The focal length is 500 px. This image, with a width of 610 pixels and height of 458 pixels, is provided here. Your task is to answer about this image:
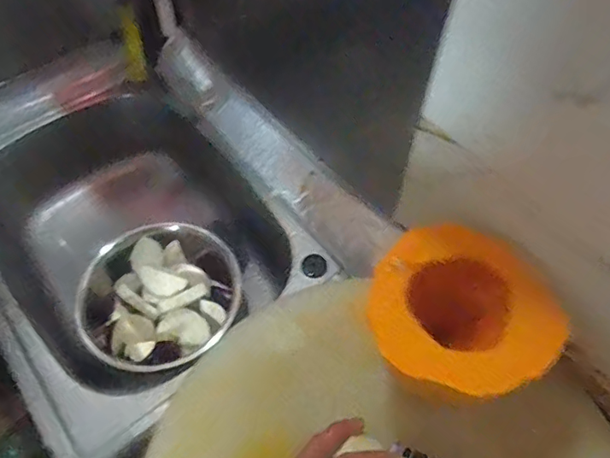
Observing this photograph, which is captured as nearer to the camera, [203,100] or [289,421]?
[289,421]

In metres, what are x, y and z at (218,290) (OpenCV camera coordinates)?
(-0.145, 0.103, 0.840)

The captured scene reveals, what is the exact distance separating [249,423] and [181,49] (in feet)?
2.207

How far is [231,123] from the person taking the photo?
2.829 feet

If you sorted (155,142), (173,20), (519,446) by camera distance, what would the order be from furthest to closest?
(155,142) → (173,20) → (519,446)

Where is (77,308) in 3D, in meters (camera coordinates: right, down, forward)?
(-0.344, 0.121, 0.761)

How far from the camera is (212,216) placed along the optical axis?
101.7cm

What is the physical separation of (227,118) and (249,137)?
64 mm

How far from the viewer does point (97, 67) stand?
35.85 inches

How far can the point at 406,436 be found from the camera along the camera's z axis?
517 millimetres

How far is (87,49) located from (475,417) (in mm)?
842

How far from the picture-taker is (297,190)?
776 millimetres

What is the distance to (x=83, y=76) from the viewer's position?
910 mm

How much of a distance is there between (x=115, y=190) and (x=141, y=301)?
1.020ft

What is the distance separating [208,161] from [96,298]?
34.2cm

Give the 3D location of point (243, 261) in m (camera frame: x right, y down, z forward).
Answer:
(-0.099, 0.051, 0.809)

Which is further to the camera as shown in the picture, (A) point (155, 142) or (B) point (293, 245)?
(A) point (155, 142)

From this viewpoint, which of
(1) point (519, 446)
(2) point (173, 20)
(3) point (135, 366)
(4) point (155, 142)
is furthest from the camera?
(4) point (155, 142)

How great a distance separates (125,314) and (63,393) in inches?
7.11

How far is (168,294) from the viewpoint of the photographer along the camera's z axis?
2.593 ft

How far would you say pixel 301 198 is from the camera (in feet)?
2.514

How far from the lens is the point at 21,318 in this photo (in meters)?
0.670

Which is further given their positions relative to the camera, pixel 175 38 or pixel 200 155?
pixel 200 155
